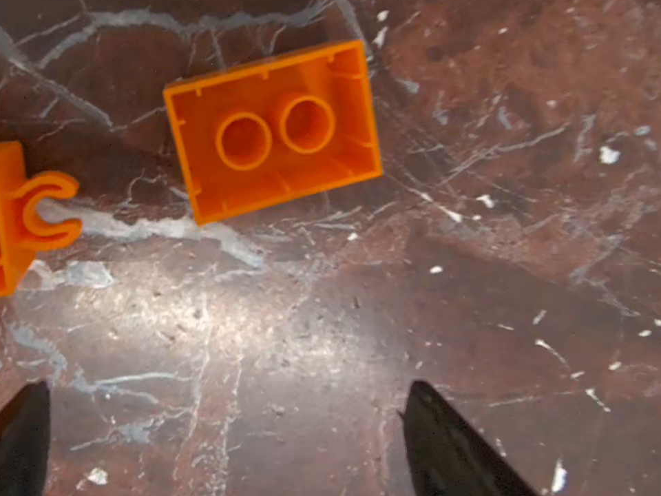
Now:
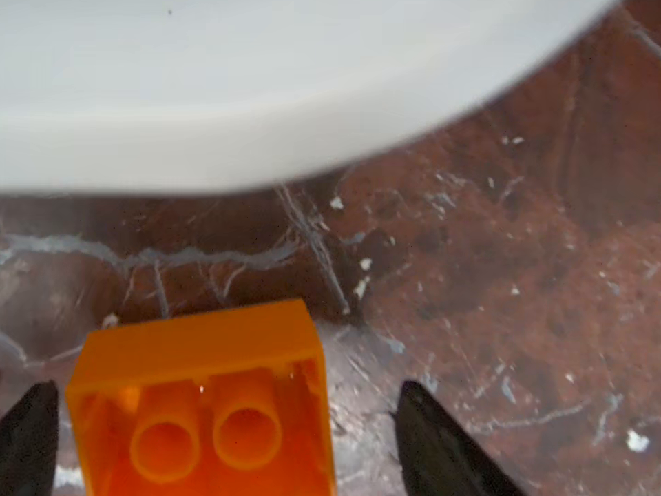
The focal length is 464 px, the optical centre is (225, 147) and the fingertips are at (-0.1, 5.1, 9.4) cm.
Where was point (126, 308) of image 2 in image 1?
[190, 70]
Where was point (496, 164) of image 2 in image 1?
out of view
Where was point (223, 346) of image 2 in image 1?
[280, 62]
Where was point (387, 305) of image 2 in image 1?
[402, 51]
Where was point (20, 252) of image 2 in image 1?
[100, 28]
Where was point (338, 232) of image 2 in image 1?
out of view
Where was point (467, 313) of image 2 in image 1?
[467, 53]
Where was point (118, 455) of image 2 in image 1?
[207, 149]
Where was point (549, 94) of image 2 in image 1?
out of view
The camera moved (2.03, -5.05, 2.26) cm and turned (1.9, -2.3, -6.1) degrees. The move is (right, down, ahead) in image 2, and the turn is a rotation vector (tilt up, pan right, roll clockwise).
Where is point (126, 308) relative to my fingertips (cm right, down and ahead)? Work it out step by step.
Match in image 1: (190, 70)
Lens distortion: small
With the camera's turn undone = (190, 70) rotated by (-1.9, 2.3, 6.1) degrees = (216, 84)
Shift in y = 84 - 308 = -224 px
Pixels from centre = 84 - 147 = -63 px
Depth = (focal length · move down - pixels from centre · move ahead) / shift = (464 · (-5.05) - (-63) · 2.26) / (-224) = (-2343.2 - (-142.38)) / (-224) = -2200.82 / (-224) = 9.8 cm
Right of the camera ≈ -2.1 cm
Down from the camera ≈ 3.2 cm
Offset = (right, down, depth) - fingertips = (-2.1, 3.2, 9.8) - (-0.1, 5.1, 9.4) = (-2.0, -1.9, 0.4) cm
Between the fingers? maybe
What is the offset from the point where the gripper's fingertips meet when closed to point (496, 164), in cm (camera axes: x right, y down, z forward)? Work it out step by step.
Match in image 1: out of view, so can't triangulate
Estimated depth ≈ 10.5 cm
Right of the camera = (x - centre x) · depth / focal length = (496 - 225) · 10.5 / 464 = 6.1 cm
Down from the camera = (y - centre y) · depth / focal length = (164 - 147) · 10.5 / 464 = 0.4 cm
Offset = (right, down, depth) - fingertips = (6.1, 0.4, 10.5) - (-0.1, 5.1, 9.4) = (6.2, -4.7, 1.1) cm
Between the fingers? no
